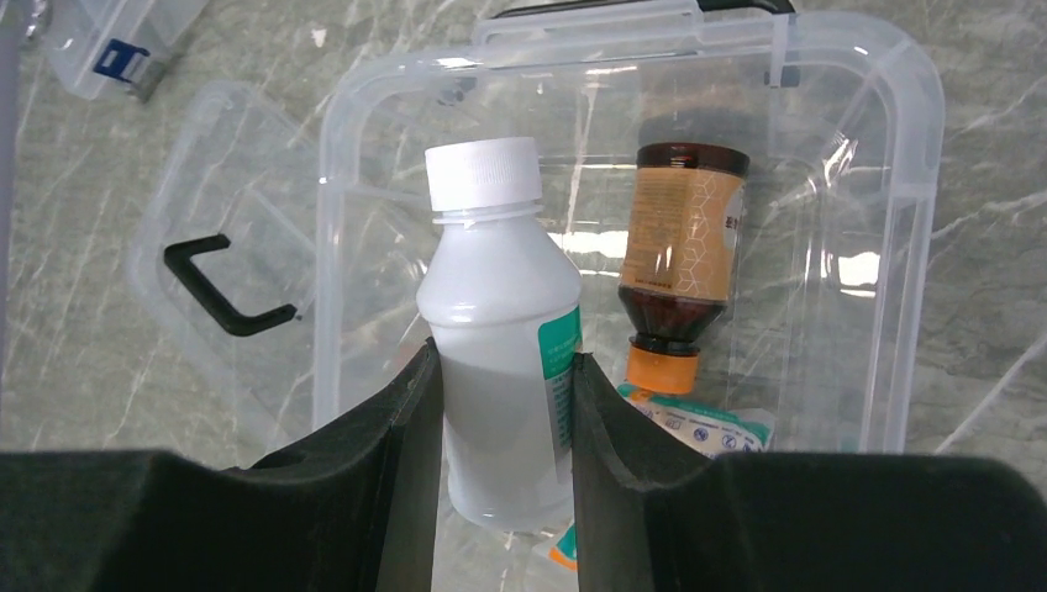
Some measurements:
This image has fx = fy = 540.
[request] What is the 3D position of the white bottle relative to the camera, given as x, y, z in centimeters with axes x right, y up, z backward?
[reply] (-0.8, 0.1, -12.6)
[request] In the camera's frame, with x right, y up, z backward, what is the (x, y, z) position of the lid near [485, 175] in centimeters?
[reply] (-1.1, 2.8, -12.6)
